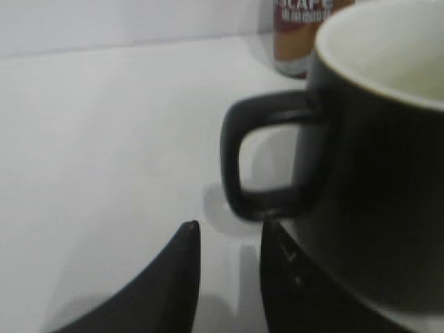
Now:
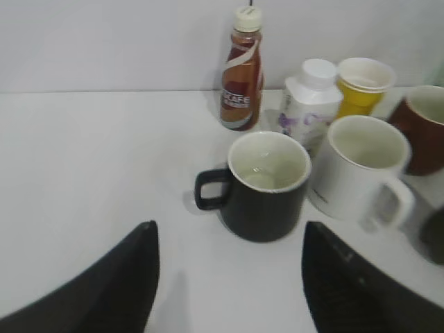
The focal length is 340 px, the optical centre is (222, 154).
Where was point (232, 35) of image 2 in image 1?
out of view
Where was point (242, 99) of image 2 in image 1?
[318, 1]
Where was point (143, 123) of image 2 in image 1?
[140, 82]
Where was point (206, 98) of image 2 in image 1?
[248, 42]
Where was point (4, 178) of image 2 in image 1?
out of view
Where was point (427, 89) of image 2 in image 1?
out of view
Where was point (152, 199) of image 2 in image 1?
[136, 203]
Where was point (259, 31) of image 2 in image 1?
out of view
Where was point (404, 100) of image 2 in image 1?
out of view
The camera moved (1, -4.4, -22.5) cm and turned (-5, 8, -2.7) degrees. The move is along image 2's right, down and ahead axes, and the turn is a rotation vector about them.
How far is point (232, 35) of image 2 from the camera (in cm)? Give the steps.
In image 1: out of view, so can't triangulate
Depth by eye ≈ 40.4 cm
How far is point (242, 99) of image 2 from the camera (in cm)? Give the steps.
In image 1: (318, 1)
Lens distortion: small
Without the rotation = (318, 1) rotated by (5, -8, 2.7) degrees = (279, -27)
Shift in y = -27 - 99 = -126 px
Pixels from centre = -27 - 154 = -181 px
Depth = (focal length · move down - pixels from centre · move ahead) / shift = (340 · (-4.4) - (-181) · (-22.5)) / (-126) = (-1496 - 4072.5) / (-126) = -5568.5 / (-126) = 44.2 cm
